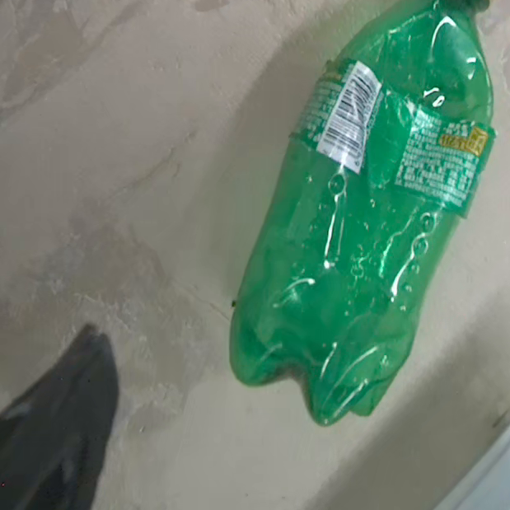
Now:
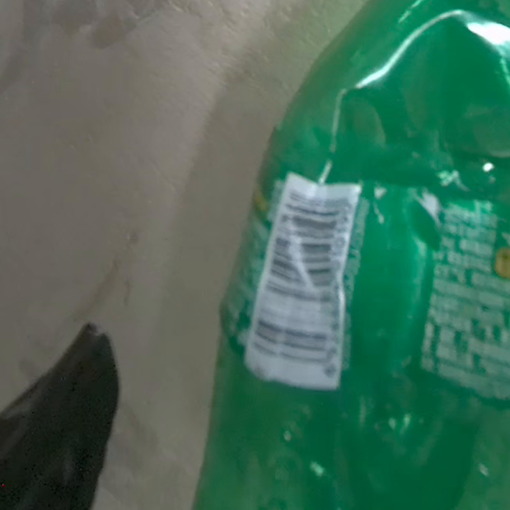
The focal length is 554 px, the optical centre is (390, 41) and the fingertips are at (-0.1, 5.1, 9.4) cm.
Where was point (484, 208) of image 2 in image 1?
[436, 116]
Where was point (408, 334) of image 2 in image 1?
[390, 169]
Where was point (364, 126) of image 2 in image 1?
[391, 54]
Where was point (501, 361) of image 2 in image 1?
[437, 180]
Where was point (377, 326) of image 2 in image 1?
[379, 154]
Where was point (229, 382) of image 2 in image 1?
[303, 163]
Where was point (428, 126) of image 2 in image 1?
[419, 65]
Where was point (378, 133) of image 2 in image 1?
[397, 60]
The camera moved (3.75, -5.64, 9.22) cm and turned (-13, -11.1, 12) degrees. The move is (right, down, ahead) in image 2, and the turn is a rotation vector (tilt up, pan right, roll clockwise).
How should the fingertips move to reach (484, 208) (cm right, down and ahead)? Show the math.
Match in image 1: (436, 116)
Lens distortion: small
Without the rotation = (436, 116) rotated by (13, 11.1, -12) degrees = (549, -33)
Disparity in y = -33 − 208 = -241 px
Pixels from centre = -33 − 41 = -74 px
Depth = (focal length × move down − pixels from centre × move ahead) / disparity = (554 × (-5.64) − (-74) × 9.22) / (-241) = (-3124.56 − (-682.28)) / (-241) = -2442.28 / (-241) = 10.1 cm
Right of the camera = (x − centre x) × depth / focal length = (484 − 390) × 10.1 / 554 = 1.7 cm
Down from the camera = (y − centre y) × depth / focal length = (208 − 41) × 10.1 / 554 = 3.0 cm
Offset = (right, down, depth) − fingertips = (1.7, 3.0, 10.1) − (-0.1, 5.1, 9.4) = (1.8, -2.1, 0.7) cm
Is that point where the fingertips would close? no
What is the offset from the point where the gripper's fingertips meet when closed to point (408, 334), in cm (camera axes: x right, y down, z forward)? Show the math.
Match in image 1: (390, 169)
Lens distortion: small
Without the rotation = (390, 169) rotated by (13, 11.1, -12) degrees = (511, 29)
Disparity in y = 29 − 334 = -305 px
Pixels from centre = 29 − 41 = -12 px
Depth = (focal length × move down − pixels from centre × move ahead) / disparity = (554 × (-5.64) − (-12) × 9.22) / (-305) = (-3124.56 − (-110.64)) / (-305) = -3013.92 / (-305) = 9.9 cm
Right of the camera ≈ 0.3 cm
Down from the camera ≈ 4.9 cm
Offset = (right, down, depth) − fingertips = (0.3, 4.9, 9.9) − (-0.1, 5.1, 9.4) = (0.4, -0.2, 0.5) cm
Is that point where the fingertips would close? yes
